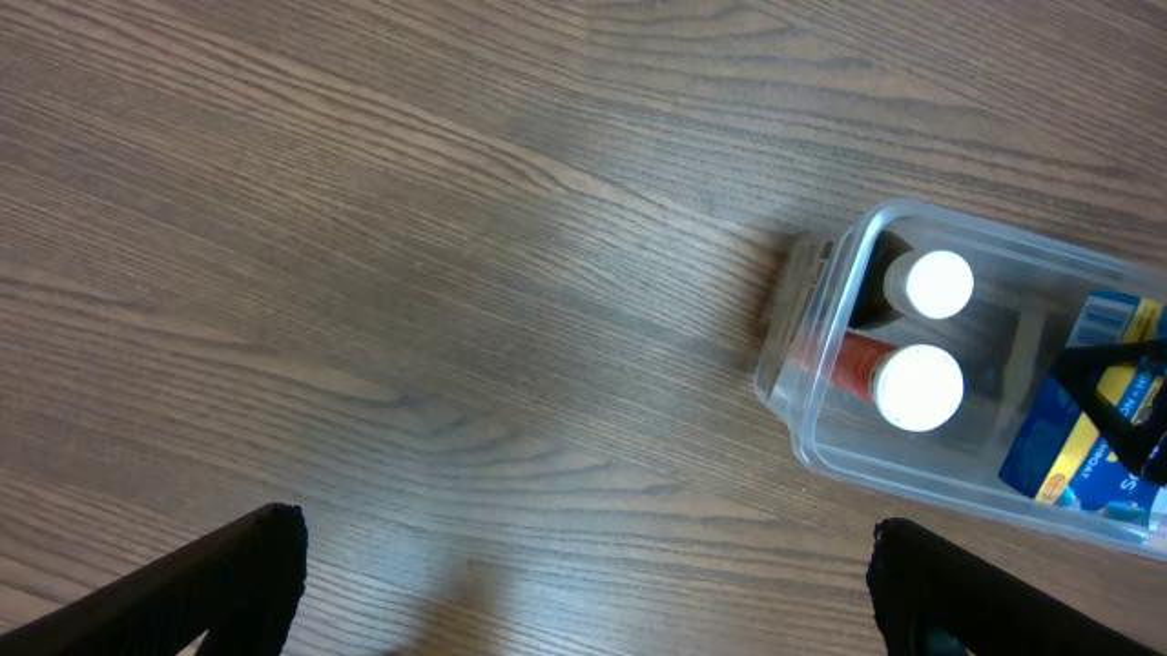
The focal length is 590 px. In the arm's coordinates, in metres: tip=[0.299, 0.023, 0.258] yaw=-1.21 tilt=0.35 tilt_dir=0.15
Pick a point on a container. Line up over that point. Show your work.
Container: pixel (1040, 274)
Where the gripper would land: (551, 336)
Offset right in the image ~ 0.309 m
Offset up in the image ~ 0.040 m
Image right, in the arm's axes = (cos(yaw), sin(yaw)) = (cos(-1.21), sin(-1.21)) = (0.353, -0.936)
Image up, in the arm's axes = (-sin(yaw), cos(yaw)) = (0.936, 0.353)
Move = offset right * image right + offset up * image up = 0.309 * (0.353, -0.936) + 0.040 * (0.936, 0.353) = (0.147, -0.275) m
New position = tip + move = (0.299, 0.023) + (0.147, -0.275) = (0.446, -0.252) m
Distance to move = sqrt(0.147**2 + (-0.275)**2) = 0.312 m
Lined up already (within 0.02 m)? 0.312 >= 0.02, so no
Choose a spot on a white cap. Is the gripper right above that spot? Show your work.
White cap: pixel (918, 383)
Where the gripper would land: (551, 336)
Offset right in the image ~ 0.139 m
Offset up in the image ~ -0.001 m
Image right, in the arm's axes = (cos(yaw), sin(yaw)) = (cos(-1.21), sin(-1.21)) = (0.353, -0.936)
Image up, in the arm's axes = (-sin(yaw), cos(yaw)) = (0.936, 0.353)
Move = offset right * image right + offset up * image up = 0.139 * (0.353, -0.936) + (-0.001) * (0.936, 0.353) = (0.048, -0.130) m
New position = tip + move = (0.299, 0.023) + (0.048, -0.130) = (0.347, -0.107) m
Distance to move = sqrt(0.048**2 + (-0.130)**2) = 0.139 m
Lined up (within 0.02 m)? 0.139 >= 0.02, so no
